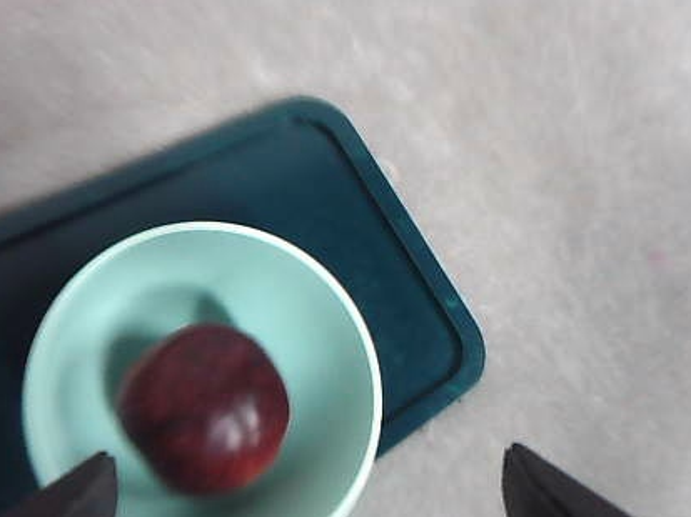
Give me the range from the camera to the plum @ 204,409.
259 millimeters
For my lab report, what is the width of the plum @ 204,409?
54 millimeters
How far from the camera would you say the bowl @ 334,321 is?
293 millimeters
